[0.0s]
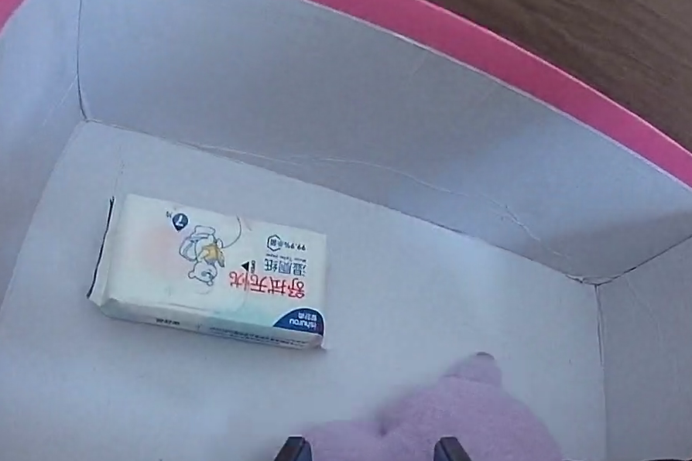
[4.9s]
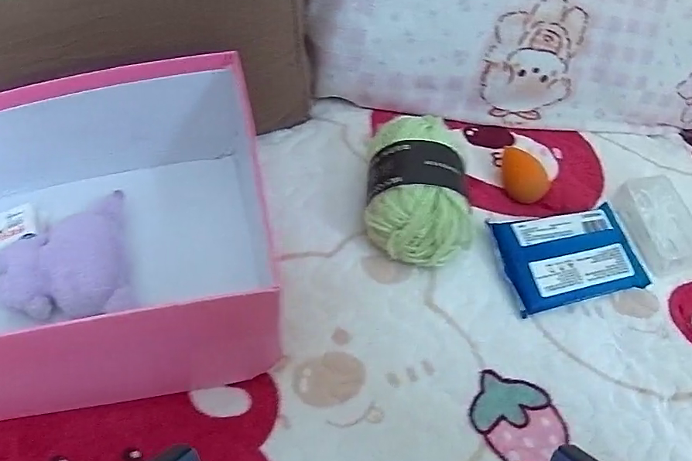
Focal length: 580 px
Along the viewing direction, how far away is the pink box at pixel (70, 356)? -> Roughly 282 mm
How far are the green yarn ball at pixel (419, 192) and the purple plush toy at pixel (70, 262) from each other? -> Roughly 244 mm
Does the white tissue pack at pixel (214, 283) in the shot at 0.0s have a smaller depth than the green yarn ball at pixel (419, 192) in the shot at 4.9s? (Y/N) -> Y
